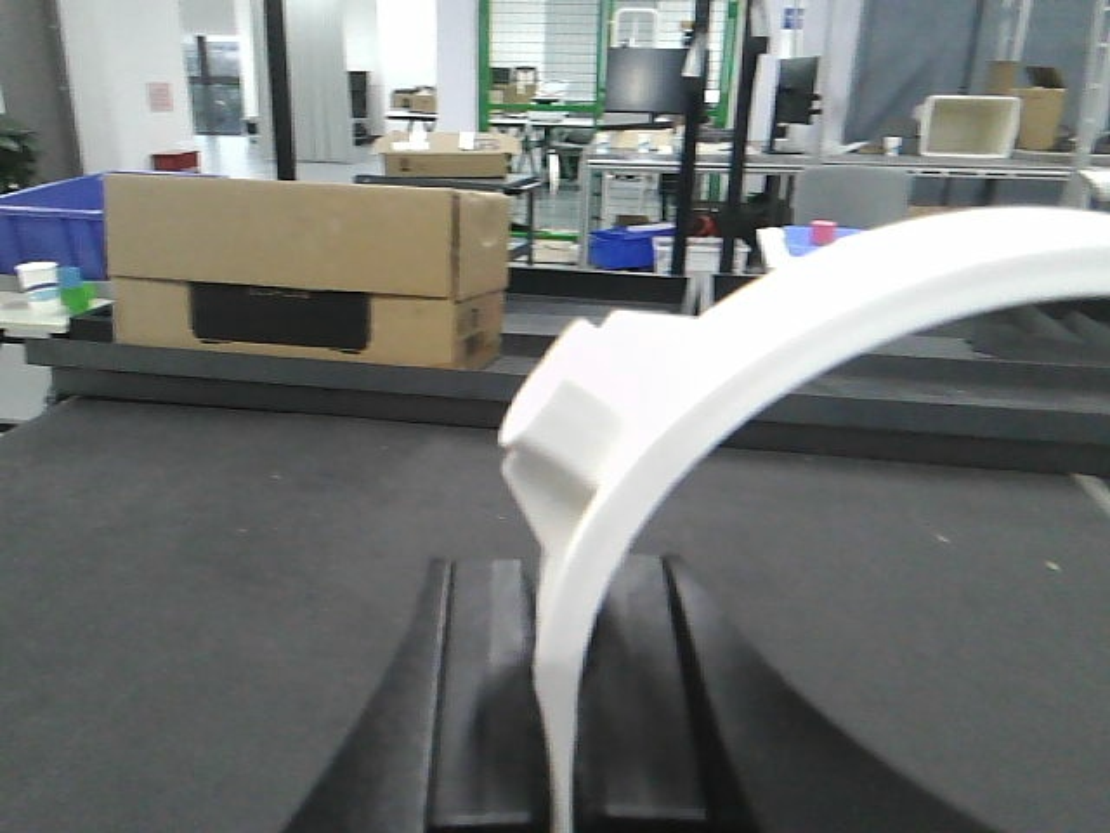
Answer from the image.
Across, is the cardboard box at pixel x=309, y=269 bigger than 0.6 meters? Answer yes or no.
No.
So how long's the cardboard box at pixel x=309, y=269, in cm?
53.1 centimeters.
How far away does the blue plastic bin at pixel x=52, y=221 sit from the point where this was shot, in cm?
177.6 centimeters.
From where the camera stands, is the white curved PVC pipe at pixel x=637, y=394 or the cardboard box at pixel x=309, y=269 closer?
The white curved PVC pipe.
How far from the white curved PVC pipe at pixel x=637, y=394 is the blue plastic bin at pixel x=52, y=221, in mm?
2012 millimeters.
